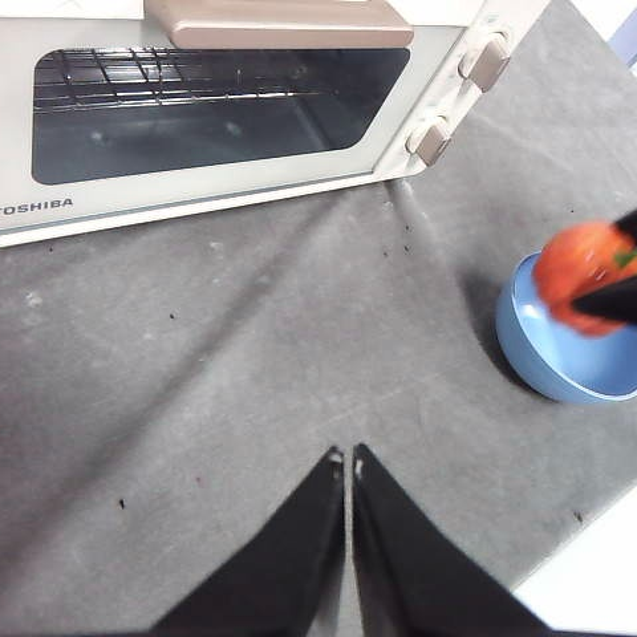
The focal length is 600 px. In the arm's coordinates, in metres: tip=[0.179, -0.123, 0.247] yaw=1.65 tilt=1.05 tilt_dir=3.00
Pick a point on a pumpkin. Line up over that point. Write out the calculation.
Pumpkin: pixel (588, 255)
Spot straight below the gripper: (183, 633)
Offset right in the picture: about 0.216 m
Offset up in the picture: about 0.225 m
Picture right, in the arm's axes = (cos(yaw), sin(yaw)) = (cos(1.65), sin(1.65)) = (-0.079, 0.997)
Picture up, in the arm's axes = (-sin(yaw), cos(yaw)) = (-0.997, -0.079)
Move = offset right * picture right + offset up * picture up = 0.216 * (-0.079, 0.997) + 0.225 * (-0.997, -0.079) = (-0.241, 0.198) m
Target = tip + move = (0.179, -0.123) + (-0.241, 0.198) = (-0.062, 0.075) m
Distance to move = sqrt((-0.241)^2 + 0.198^2) = 0.312 m
Lined up to begin with (within 0.02 m)? 0.312 >= 0.02, so no
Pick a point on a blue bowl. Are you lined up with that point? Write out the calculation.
Blue bowl: pixel (609, 368)
Spot straight below the gripper: (183, 633)
Offset right in the picture: about 0.307 m
Offset up in the picture: about 0.210 m
Picture right, in the arm's axes = (cos(yaw), sin(yaw)) = (cos(1.65), sin(1.65)) = (-0.079, 0.997)
Picture up, in the arm's axes = (-sin(yaw), cos(yaw)) = (-0.997, -0.079)
Move = offset right * picture right + offset up * picture up = 0.307 * (-0.079, 0.997) + 0.210 * (-0.997, -0.079) = (-0.234, 0.289) m
Target = tip + move = (0.179, -0.123) + (-0.234, 0.289) = (-0.055, 0.166) m
Distance to move = sqrt((-0.234)^2 + 0.289^2) = 0.372 m
Lined up (within 0.02 m)? 0.372 >= 0.02, so no
